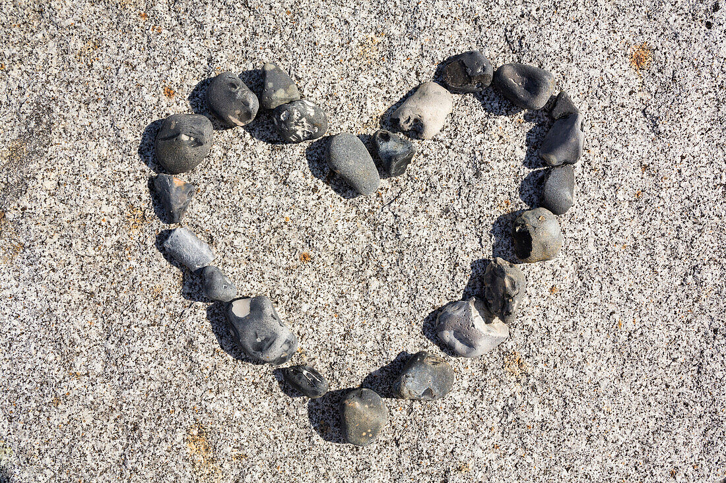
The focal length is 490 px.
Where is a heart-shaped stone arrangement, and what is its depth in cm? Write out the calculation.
Location: (362, 175)
Opposite edges: (171, 233), (571, 199)
Apparent span = √((571 - 171)² + (233 - 199)²) = 401 px
Real span ≈ 31.6 cm
Depth = focal length × real span / apparent span = 490 × 31.6 / 401 = 38.6 cm
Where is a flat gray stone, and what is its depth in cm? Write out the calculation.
Location: (353, 163)
Opposite edges: (333, 136), (374, 192)
Apparent span = √((374 - 333)² + (192 - 136)²) = 69 px
Real span ≈ 5.4 cm
Depth = focal length × real span / apparent span = 490 × 5.4 / 69 = 38.3 cm
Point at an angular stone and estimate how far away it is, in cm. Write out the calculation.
Location: (470, 328)
Opposite edges: (436, 318), (506, 338)
Apparent span = √((506 - 436)² + (338 - 318)²) = 73 px
Real span ≈ 5.8 cm
Depth = focal length × real span / apparent span = 490 × 5.8 / 73 = 38.9 cm
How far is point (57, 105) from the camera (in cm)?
39.2
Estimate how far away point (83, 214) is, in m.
0.390
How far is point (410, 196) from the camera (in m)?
0.404
